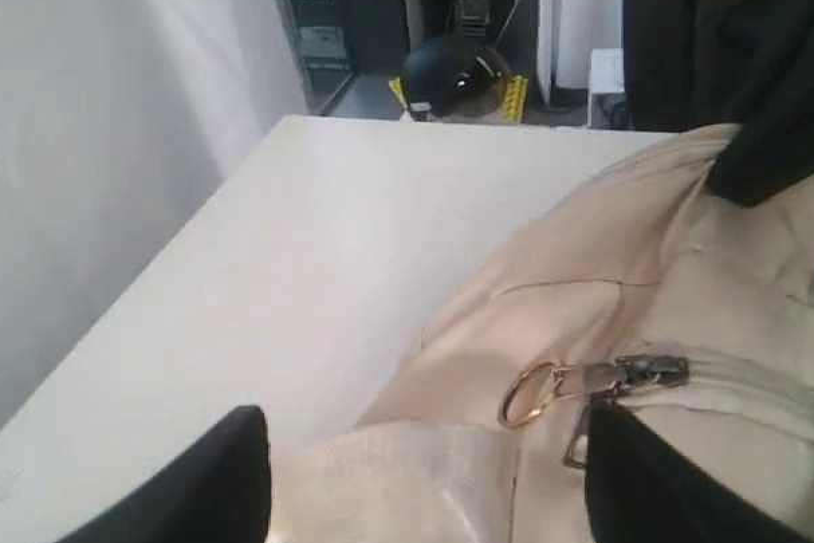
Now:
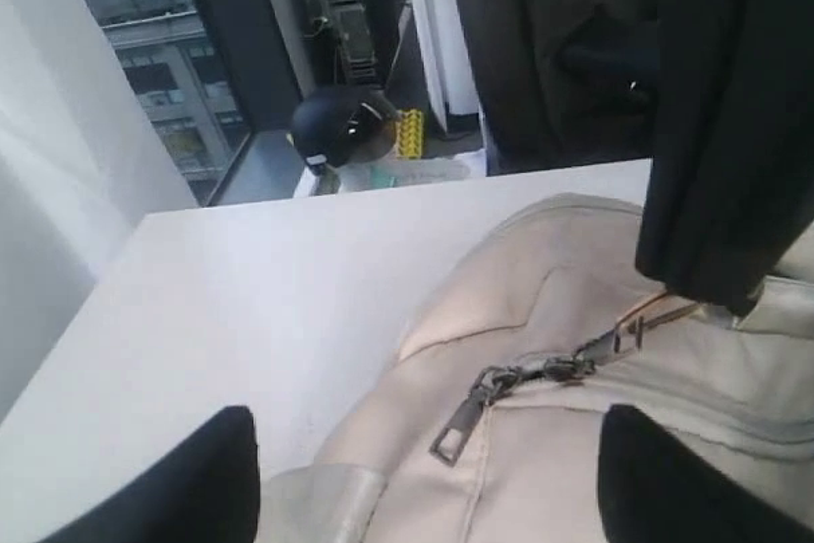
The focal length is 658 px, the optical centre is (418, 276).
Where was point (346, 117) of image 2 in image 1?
[459, 68]
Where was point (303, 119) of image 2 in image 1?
[415, 65]
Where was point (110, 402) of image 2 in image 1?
[242, 283]
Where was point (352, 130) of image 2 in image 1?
[461, 83]
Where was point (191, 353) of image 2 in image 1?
[321, 251]
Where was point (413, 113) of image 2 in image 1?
[518, 79]
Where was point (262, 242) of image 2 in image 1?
[395, 160]
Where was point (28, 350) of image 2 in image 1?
[159, 226]
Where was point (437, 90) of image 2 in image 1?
[547, 60]
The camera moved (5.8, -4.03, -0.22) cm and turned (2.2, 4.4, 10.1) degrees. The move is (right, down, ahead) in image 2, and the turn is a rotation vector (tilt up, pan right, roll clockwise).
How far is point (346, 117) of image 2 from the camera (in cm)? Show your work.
In image 1: (459, 68)
Lens distortion: small
Without the rotation = (459, 68) rotated by (-2.2, -4.4, -10.1) degrees = (374, 96)
Parallax in x = 374 - 346 = 28 px
Pixels from centre = 374 - 418 = -44 px
Depth = (focal length · move right - pixels from centre · move ahead) / parallax = (658 · 5.8 - (-44) · (-0.22)) / 28 = (3816.4 - 9.68) / 28 = 3806.72 / 28 = 136.0 cm
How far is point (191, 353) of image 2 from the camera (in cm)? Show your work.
In image 1: (321, 251)
Lens distortion: small
Without the rotation = (321, 251) rotated by (-2.2, -4.4, -10.1) degrees = (268, 298)
Parallax in x = 268 - 191 = 77 px
Pixels from centre = 268 - 418 = -150 px
Depth = (focal length · move right - pixels from centre · move ahead) / parallax = (658 · 5.8 - (-150) · (-0.22)) / 77 = (3816.4 - 33) / 77 = 3783.4 / 77 = 49.1 cm
